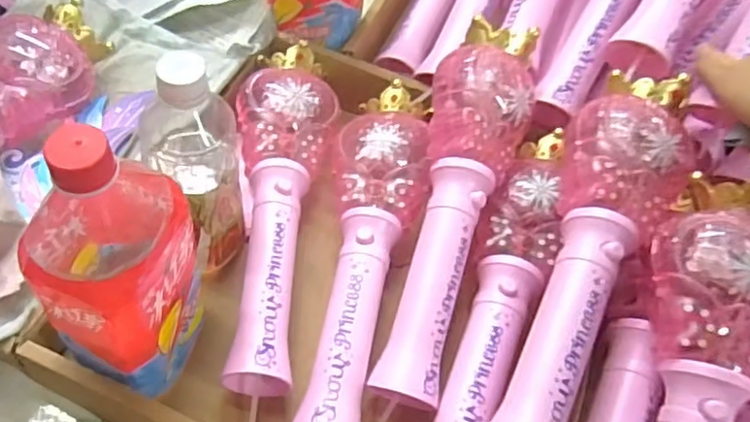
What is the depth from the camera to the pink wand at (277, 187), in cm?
50.2
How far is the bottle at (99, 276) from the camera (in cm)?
37.5
